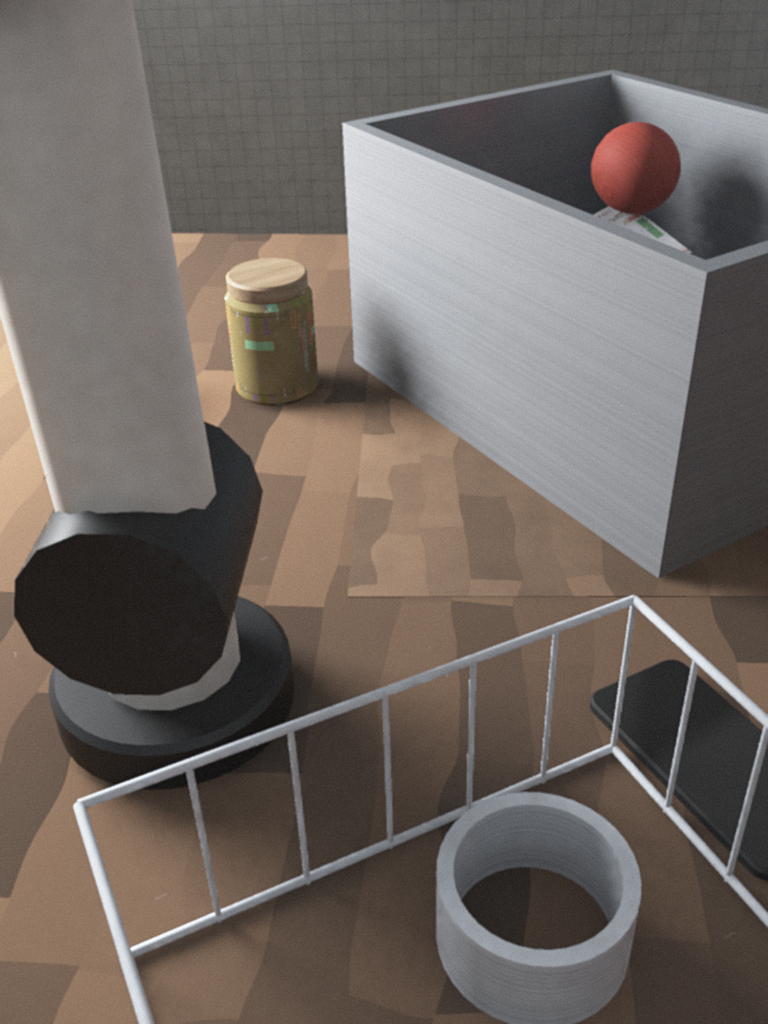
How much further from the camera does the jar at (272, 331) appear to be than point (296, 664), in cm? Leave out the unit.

22.5

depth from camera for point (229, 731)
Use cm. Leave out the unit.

56.5

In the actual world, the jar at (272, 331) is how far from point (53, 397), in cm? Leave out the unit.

42.7

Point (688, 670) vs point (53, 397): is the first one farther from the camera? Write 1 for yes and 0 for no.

1

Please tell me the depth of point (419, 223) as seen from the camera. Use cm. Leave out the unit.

81.7

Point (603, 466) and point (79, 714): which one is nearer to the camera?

point (79, 714)

